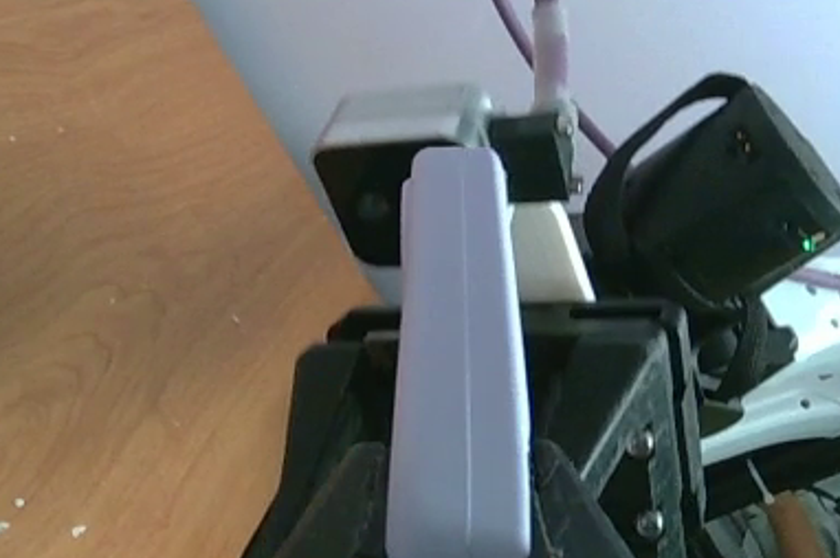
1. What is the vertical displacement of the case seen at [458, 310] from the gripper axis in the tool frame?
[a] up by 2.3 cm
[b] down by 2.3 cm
[a]
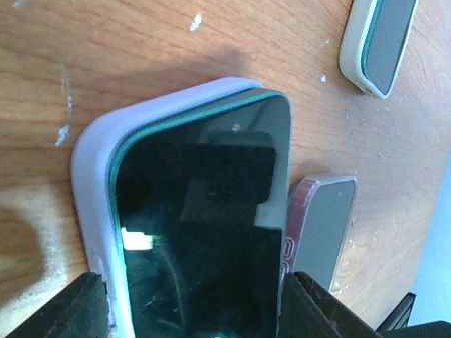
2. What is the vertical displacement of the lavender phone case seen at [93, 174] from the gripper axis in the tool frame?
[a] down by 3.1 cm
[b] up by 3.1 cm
[b]
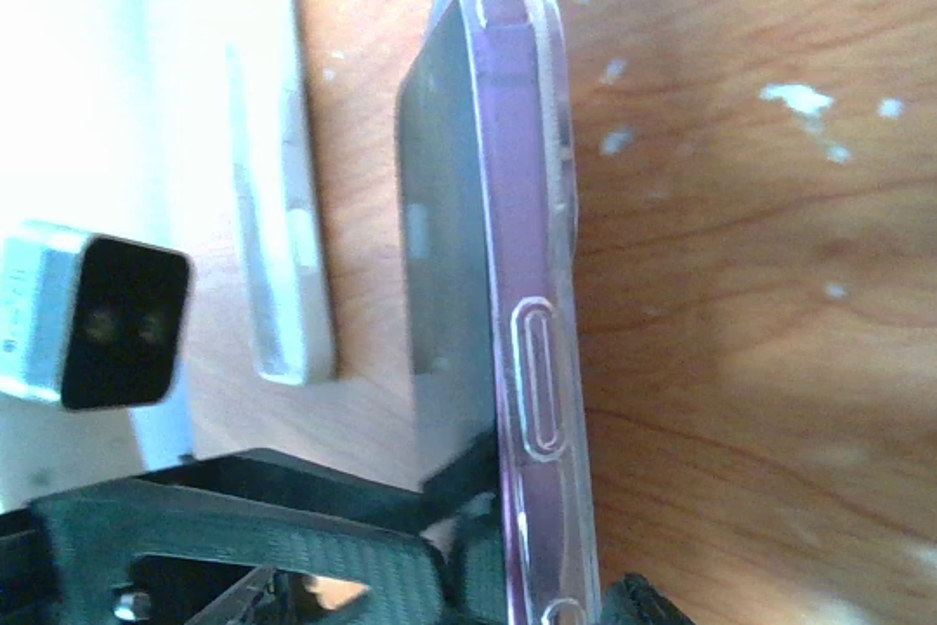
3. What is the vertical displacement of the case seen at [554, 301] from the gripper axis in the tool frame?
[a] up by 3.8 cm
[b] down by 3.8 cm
[a]
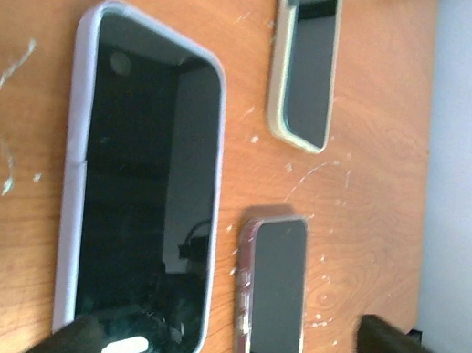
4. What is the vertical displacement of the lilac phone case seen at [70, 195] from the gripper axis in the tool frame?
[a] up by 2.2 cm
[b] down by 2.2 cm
[a]
